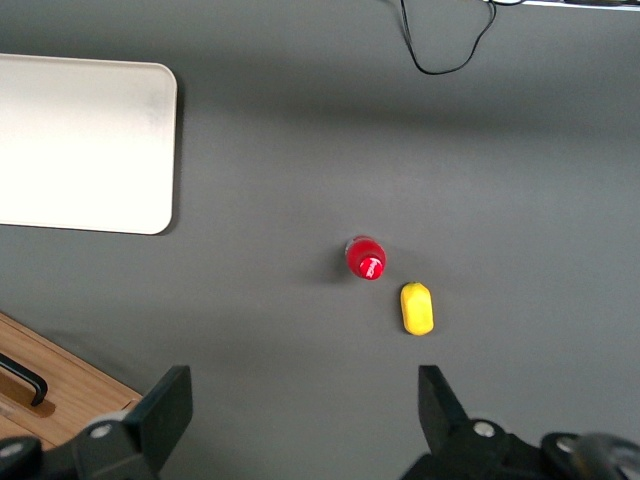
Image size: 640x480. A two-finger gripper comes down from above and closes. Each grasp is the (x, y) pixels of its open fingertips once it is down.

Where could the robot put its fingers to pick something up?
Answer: [[394, 308], [434, 303]]

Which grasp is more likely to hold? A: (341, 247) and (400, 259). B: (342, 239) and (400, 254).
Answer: A

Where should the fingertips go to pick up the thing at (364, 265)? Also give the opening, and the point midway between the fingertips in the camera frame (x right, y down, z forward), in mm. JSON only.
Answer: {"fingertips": [[347, 277], [386, 246]], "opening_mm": 60, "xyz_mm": [50, 26, 463]}

